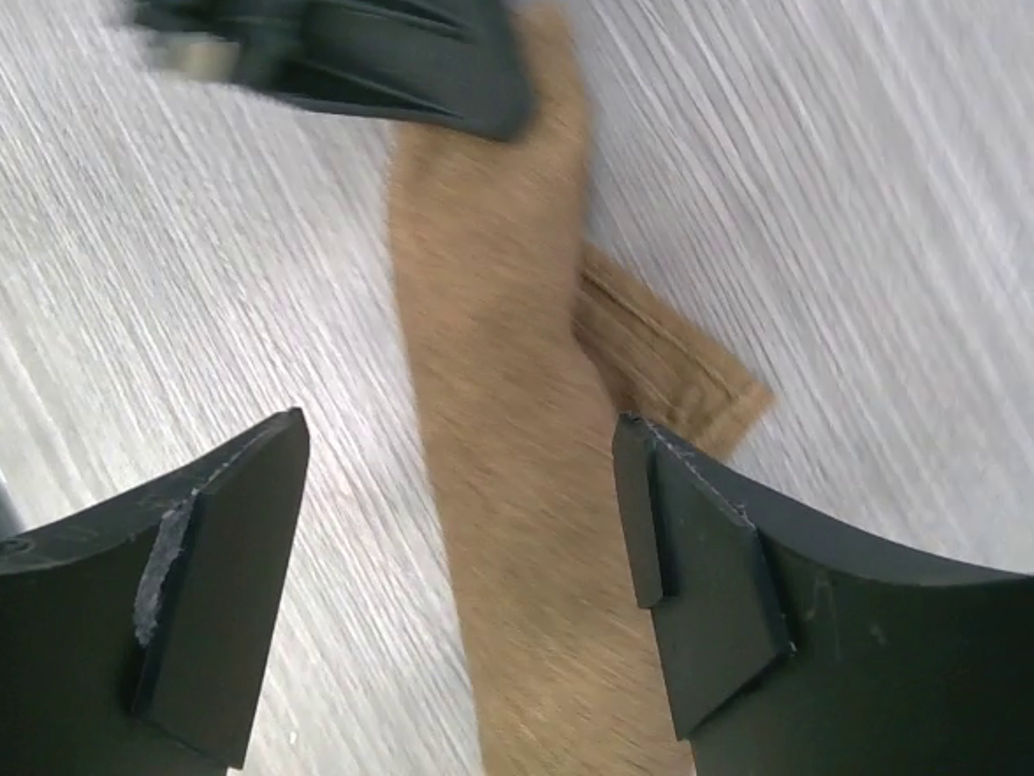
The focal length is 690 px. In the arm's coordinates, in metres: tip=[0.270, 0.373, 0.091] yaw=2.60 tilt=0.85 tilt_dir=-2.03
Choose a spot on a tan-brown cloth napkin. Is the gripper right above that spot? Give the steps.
Tan-brown cloth napkin: pixel (503, 287)
Where the gripper would land: (476, 415)
Error right in the image ≈ 0.007 m
Error up in the image ≈ 0.035 m
Image right, in the arm's axes = (cos(yaw), sin(yaw)) = (cos(2.60), sin(2.60)) = (-0.857, 0.516)
Image up, in the arm's axes = (-sin(yaw), cos(yaw)) = (-0.516, -0.857)
Move = error right × image right + error up × image up = 0.007 × (-0.857, 0.516) + 0.035 × (-0.516, -0.857) = (-0.024, -0.026) m
Goal = tip + move = (0.270, 0.373) + (-0.024, -0.026) = (0.246, 0.347) m
Length of the move = √((-0.024)² + (-0.026)²) = 0.035 m
Lined up (within 0.02 m)? 0.035 ≥ 0.02, so no
